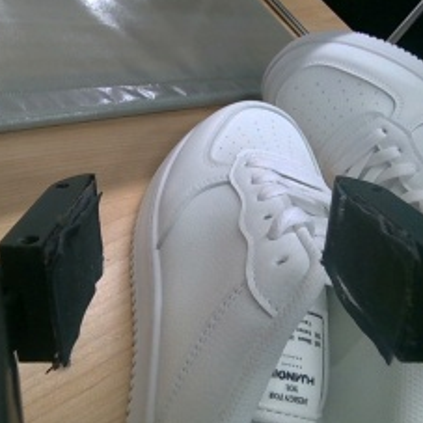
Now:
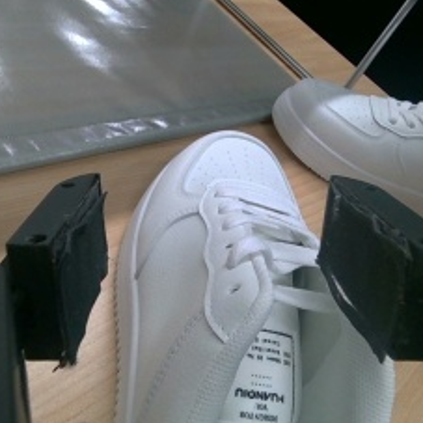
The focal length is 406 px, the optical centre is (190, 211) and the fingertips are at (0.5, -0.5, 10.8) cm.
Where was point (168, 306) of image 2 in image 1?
[199, 277]
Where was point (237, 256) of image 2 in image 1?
[281, 226]
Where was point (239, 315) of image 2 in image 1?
[289, 288]
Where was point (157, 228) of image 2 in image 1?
[182, 196]
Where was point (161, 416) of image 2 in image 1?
[196, 393]
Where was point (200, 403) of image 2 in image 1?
[245, 381]
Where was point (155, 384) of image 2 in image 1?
[188, 359]
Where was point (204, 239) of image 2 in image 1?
[237, 209]
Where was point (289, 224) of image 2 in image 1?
[323, 200]
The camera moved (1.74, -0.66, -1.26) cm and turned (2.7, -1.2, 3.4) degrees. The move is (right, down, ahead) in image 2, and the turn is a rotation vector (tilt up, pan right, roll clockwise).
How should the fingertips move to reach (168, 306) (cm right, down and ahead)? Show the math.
Match in image 1: (199, 277)
Lens distortion: small
Corrected for the turn = (199, 277) rotated by (-2.7, 1.2, -3.4) degrees = (212, 296)
Parallax in x = 212 - 168 = 44 px
Pixels from centre = 212 - 190 = 22 px
Depth = (focal length × move right - pixels from centre × move ahead) / parallax = (406 × 1.74 - 22 × (-1.26)) / 44 = (706.44 - (-27.72)) / 44 = 734.16 / 44 = 16.7 cm
Right of the camera = (x - centre x) × depth / focal length = (168 - 190) × 16.7 / 406 = -0.9 cm
Down from the camera = (y - centre y) × depth / focal length = (306 - 211) × 16.7 / 406 = 3.9 cm
Offset = (right, down, depth) - fingertips = (-0.9, 3.9, 16.7) - (0.5, -0.5, 10.8) = (-1.4, 4.4, 5.9) cm
Would the fingertips close on that exact spot? no
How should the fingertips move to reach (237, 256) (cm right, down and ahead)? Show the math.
Match in image 1: (281, 226)
Lens distortion: small
Corrected for the turn = (281, 226) rotated by (-2.7, 1.2, -3.4) degrees = (292, 240)
Parallax in x = 292 - 237 = 55 px
Pixels from centre = 292 - 190 = 102 px
Depth = (focal length × move right - pixels from centre × move ahead) / parallax = (406 × 1.74 - 102 × (-1.26)) / 55 = (706.44 - (-128.52)) / 55 = 834.96 / 55 = 15.2 cm
Right of the camera = (x - centre x) × depth / focal length = (237 - 190) × 15.2 / 406 = 1.8 cm
Down from the camera = (y - centre y) × depth / focal length = (256 - 211) × 15.2 / 406 = 1.7 cm
Offset = (right, down, depth) - fingertips = (1.8, 1.7, 15.2) - (0.5, -0.5, 10.8) = (1.3, 2.2, 4.4) cm
Would the fingertips close on that exact spot? no
